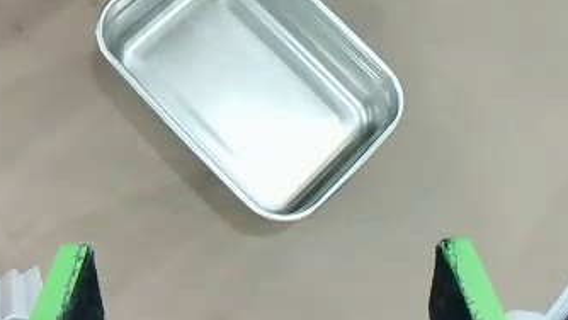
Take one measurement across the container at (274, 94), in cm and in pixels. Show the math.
True size ≈ 13.0 cm
Edge pixels: (181, 137), (317, 1)
Apparent size = √((317 - 181)² + (137 - 1)²) = 192 px
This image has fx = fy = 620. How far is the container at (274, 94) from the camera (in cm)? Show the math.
Depth = focal length · true size / apparent size = 620 · 13.0 / 192 = 42.0 cm
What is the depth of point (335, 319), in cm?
39.1
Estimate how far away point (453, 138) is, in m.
0.438
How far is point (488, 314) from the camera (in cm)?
10.4
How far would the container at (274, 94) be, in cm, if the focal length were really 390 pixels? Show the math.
Depth = focal length · true size / apparent size = 390 · 13.0 / 192 = 26.4 cm
